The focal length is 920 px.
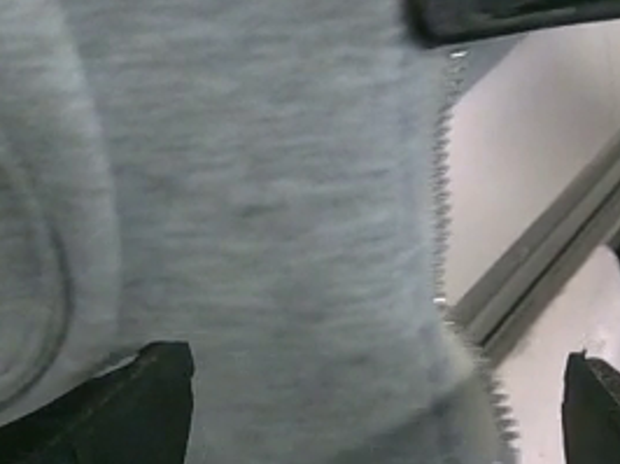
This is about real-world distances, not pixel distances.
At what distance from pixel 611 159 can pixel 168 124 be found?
392 millimetres

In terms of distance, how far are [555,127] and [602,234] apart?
5.9 cm

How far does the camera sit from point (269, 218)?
0.460 feet

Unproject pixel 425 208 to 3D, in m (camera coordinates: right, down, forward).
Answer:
(0.018, -0.004, 0.142)

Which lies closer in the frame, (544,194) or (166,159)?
(166,159)

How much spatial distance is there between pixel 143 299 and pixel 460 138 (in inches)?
10.14

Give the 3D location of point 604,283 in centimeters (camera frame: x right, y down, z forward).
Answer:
(14.7, 2.5, 44.2)

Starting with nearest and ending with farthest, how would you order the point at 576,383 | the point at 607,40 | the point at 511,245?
the point at 576,383
the point at 511,245
the point at 607,40

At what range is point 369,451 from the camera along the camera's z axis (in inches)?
6.01

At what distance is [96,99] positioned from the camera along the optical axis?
139 mm

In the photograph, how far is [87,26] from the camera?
13.7cm

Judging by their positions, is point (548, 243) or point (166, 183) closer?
point (166, 183)

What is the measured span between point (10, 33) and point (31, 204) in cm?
2.5

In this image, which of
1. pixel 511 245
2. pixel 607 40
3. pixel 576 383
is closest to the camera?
pixel 576 383

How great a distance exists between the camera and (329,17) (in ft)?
0.426

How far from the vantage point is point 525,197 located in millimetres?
415

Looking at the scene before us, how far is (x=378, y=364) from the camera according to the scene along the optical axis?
5.78 inches

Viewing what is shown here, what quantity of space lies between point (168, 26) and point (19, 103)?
0.94 inches

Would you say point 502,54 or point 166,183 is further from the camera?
point 502,54

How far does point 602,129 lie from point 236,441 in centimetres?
37.8

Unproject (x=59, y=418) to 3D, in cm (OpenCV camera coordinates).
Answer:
(-2.9, 2.2, 11.0)

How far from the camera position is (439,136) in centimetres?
14.1

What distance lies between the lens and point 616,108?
499 millimetres
